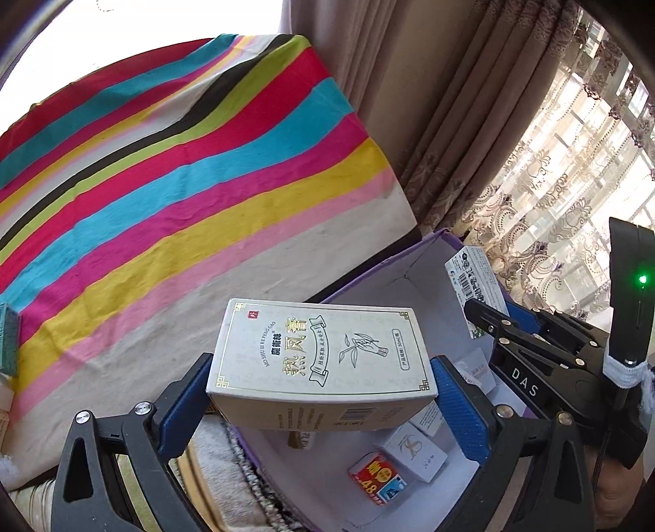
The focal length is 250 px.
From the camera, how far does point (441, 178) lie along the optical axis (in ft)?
2.531

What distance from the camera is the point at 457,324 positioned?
13.04 inches

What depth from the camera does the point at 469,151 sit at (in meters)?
0.633

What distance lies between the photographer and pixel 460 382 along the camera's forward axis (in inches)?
3.27

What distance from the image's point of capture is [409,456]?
0.707ft

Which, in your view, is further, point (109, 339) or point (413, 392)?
point (109, 339)

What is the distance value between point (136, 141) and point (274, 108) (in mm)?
237

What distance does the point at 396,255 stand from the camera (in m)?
0.236

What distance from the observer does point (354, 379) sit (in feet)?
0.309

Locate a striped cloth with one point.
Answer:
[164, 184]

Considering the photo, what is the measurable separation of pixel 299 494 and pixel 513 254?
3.440 feet

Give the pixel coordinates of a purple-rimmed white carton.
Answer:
[414, 262]

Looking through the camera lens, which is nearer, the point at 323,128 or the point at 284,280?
the point at 284,280

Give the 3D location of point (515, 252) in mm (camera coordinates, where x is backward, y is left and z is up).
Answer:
(-782, -759, 123)

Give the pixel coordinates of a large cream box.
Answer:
[319,352]

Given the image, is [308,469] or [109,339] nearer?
[109,339]

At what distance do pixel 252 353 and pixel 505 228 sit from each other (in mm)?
1035

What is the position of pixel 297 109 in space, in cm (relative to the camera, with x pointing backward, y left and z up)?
(-28.8, 3.6, 24.0)

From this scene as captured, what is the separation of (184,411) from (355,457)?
23.7 cm

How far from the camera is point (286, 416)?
0.317 ft
